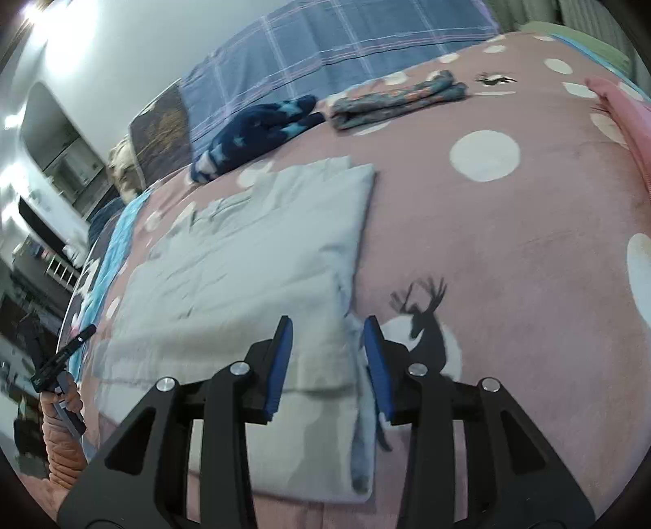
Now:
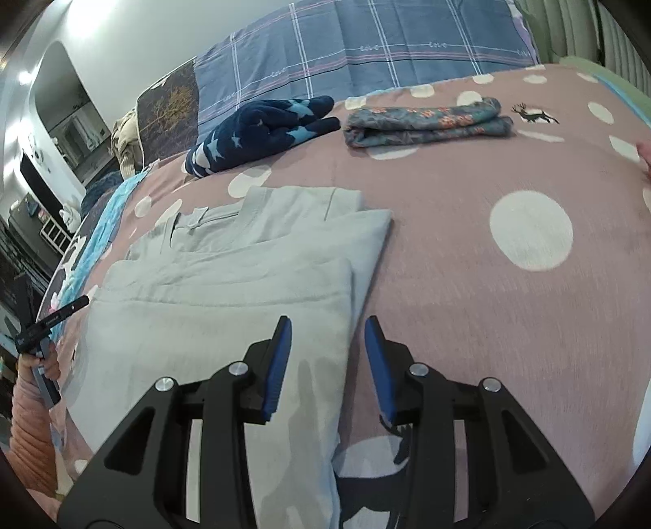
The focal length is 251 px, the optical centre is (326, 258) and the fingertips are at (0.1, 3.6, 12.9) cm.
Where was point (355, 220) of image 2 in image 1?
[347, 174]
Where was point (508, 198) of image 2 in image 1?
[465, 139]
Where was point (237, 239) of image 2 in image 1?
[254, 214]
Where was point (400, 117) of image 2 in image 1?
[373, 99]
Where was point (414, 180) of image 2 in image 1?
[390, 143]
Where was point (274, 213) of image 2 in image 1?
[282, 188]
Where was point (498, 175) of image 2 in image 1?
[455, 126]
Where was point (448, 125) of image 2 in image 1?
[412, 98]
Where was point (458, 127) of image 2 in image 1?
[421, 99]
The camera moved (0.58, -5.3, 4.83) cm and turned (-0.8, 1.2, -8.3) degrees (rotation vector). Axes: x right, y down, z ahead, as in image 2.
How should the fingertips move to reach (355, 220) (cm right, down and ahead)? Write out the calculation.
Same point in image 1: (347, 174)
Lens distortion: small
With the camera's turn undone = (347, 174) rotated by (0.8, -1.2, 8.3) degrees = (354, 174)
Parallax in y = 174 - 220 = -46 px
Pixels from centre = 174 - 258 = -84 px
Depth = (focal length · move down - pixels from centre · move ahead) / parallax = (251 · (-5.3) - (-84) · 4.83) / (-46) = (-1330.3 - (-405.72)) / (-46) = -924.58 / (-46) = 20.1 cm
Right of the camera = (x - centre x) · depth / focal length = (355 - 326) · 20.1 / 251 = 2.3 cm
Down from the camera = (y - centre y) · depth / focal length = (220 - 258) · 20.1 / 251 = -3.0 cm
Offset = (right, down, depth) - fingertips = (2.3, -3.0, 20.1) - (0.1, 3.6, 12.9) = (2.2, -6.6, 7.2) cm
Between the fingers? no
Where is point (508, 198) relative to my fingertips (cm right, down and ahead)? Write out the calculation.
Same point in image 1: (465, 139)
Lens distortion: too large to triangulate
Depth ≈ 15.5 cm
Right of the camera ≈ 14.4 cm
Down from the camera ≈ -4.7 cm
Offset = (right, down, depth) - fingertips = (14.4, -4.7, 15.5) - (0.1, 3.6, 12.9) = (14.3, -8.3, 2.6) cm
Between the fingers? no
